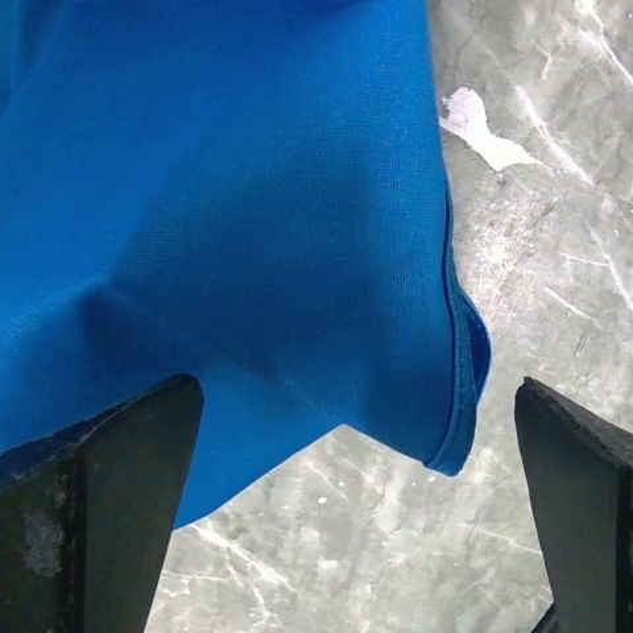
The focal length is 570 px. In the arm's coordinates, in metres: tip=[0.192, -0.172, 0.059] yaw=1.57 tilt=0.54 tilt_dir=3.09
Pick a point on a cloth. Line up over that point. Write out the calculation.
Cloth: at (136, 194)
Spot straight below the gripper: (356, 318)
Offset right in the image: about -0.058 m
Offset up in the image: about 0.047 m
Image right, in the arm's axes = (cos(yaw), sin(yaw)) = (cos(1.57), sin(1.57)) = (0.001, 1.000)
Image up, in the arm's axes = (-sin(yaw), cos(yaw)) = (-1.000, 0.001)
Move = offset right * image right + offset up * image up = -0.058 * (0.001, 1.000) + 0.047 * (-1.000, 0.001) = (-0.047, -0.058) m
New position = tip + move = (0.192, -0.172) + (-0.047, -0.058) = (0.145, -0.230) m
Distance to move = sqrt((-0.047)^2 + (-0.058)^2) = 0.075 m
Lined up before moving (within 0.02 m)? 0.075 >= 0.02, so no
